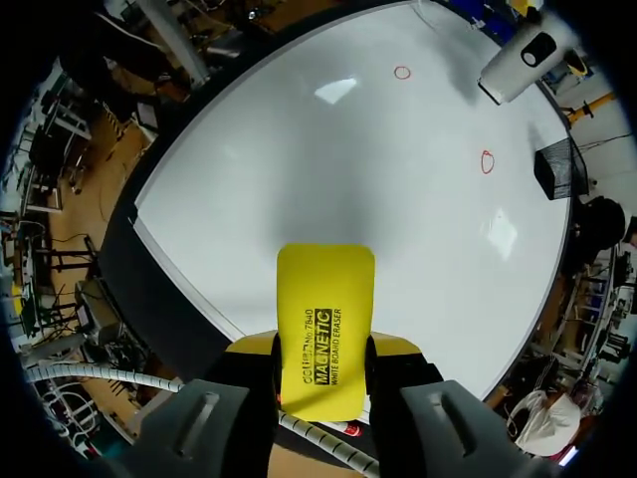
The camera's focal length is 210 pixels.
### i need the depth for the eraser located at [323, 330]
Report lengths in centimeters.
approximately 9.3 centimeters

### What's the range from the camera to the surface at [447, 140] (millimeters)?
approximately 197 millimeters

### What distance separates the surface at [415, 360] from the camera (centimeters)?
approximately 7.3 centimeters

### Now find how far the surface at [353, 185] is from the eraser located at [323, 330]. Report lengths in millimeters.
approximately 143 millimeters

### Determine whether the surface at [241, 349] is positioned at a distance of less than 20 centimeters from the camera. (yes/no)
yes

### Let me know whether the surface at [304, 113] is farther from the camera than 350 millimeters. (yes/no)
no

